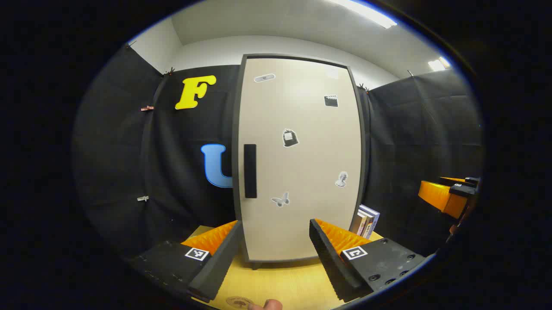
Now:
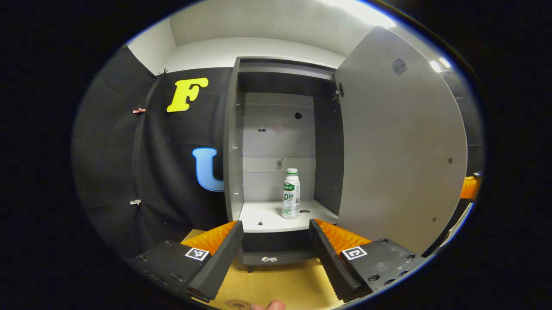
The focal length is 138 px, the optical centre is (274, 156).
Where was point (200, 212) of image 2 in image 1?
[210, 204]
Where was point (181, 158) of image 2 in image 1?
[190, 154]
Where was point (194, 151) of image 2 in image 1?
[202, 148]
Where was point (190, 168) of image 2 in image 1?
[199, 164]
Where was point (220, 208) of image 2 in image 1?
[229, 204]
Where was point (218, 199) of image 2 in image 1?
[228, 196]
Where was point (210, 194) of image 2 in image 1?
[219, 190]
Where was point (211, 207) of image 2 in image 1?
[219, 204]
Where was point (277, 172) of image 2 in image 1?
hidden
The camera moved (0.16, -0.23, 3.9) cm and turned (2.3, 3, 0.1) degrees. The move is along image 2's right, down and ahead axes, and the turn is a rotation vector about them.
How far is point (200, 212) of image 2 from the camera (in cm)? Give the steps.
Same point in image 1: (210, 204)
Lens distortion: too large to triangulate
Depth by eye ~ 72.6 cm
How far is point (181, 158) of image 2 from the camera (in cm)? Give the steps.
Same point in image 1: (190, 154)
Lens distortion: too large to triangulate
Depth by eye ~ 72.7 cm
